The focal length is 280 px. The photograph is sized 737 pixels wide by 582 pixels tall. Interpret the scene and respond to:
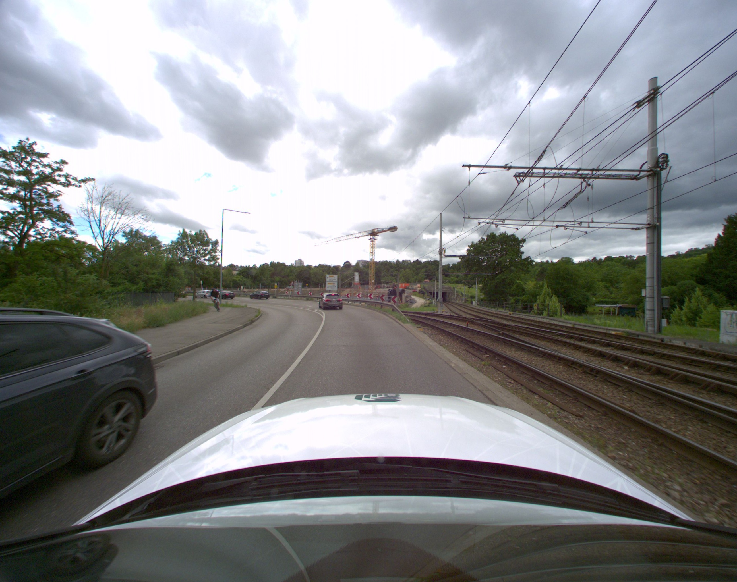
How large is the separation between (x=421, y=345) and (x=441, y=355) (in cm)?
151

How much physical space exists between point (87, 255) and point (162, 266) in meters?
4.49

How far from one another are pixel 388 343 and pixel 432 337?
116 inches

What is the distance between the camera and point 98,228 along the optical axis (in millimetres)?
20735

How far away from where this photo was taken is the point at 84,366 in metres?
2.48

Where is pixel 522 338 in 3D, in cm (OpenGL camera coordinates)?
(543, -176, -1010)

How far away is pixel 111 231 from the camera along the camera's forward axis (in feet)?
67.8

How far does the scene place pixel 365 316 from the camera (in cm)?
1930

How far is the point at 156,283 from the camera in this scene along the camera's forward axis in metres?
21.9

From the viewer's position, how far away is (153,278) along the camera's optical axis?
21658mm

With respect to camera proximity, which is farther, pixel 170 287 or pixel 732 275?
pixel 732 275

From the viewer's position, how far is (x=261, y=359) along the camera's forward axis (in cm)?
696

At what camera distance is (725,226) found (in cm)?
4960

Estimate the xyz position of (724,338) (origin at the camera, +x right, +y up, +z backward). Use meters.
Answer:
(12.99, -1.78, -10.22)

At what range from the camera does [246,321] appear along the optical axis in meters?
15.4

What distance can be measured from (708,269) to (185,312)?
80.1m

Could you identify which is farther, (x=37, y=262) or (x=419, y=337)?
(x=37, y=262)

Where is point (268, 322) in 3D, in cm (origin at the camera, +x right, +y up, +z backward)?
(-615, -192, -1612)

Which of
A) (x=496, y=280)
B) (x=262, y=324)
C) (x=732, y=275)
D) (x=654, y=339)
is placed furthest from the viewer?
(x=496, y=280)

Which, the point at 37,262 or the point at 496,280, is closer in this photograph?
the point at 37,262

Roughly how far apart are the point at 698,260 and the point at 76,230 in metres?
102

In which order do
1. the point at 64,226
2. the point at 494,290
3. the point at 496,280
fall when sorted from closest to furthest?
the point at 64,226 → the point at 496,280 → the point at 494,290

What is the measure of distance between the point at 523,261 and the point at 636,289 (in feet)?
72.3
